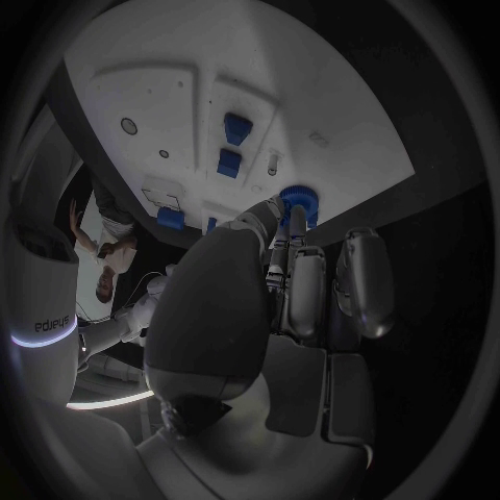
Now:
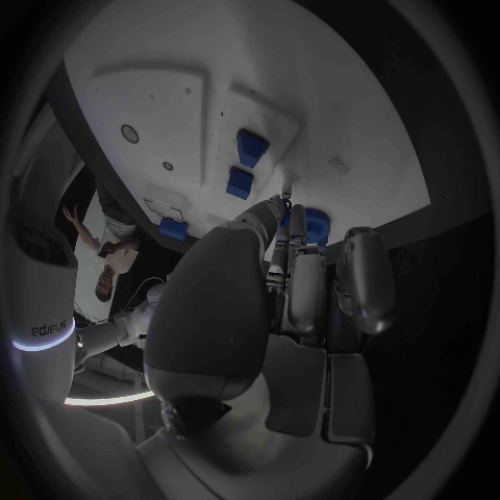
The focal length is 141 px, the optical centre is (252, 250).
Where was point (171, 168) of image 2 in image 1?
[167, 155]
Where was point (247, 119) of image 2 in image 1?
[232, 104]
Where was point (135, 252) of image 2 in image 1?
[134, 250]
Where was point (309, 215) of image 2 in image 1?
[297, 191]
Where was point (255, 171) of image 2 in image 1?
[242, 150]
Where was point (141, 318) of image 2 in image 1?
[142, 311]
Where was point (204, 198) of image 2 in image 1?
[199, 184]
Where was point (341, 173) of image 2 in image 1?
[321, 147]
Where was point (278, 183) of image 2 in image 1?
[265, 162]
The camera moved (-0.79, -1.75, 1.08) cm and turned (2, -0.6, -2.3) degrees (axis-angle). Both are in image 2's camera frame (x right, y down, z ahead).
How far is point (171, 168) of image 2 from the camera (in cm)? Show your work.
Match in image 1: (167, 155)
Lens distortion: too large to triangulate
Estimated depth ≈ 13.2 cm
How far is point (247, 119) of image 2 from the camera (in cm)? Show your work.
Match in image 1: (232, 104)
Lens distortion: too large to triangulate
Estimated depth ≈ 7.9 cm
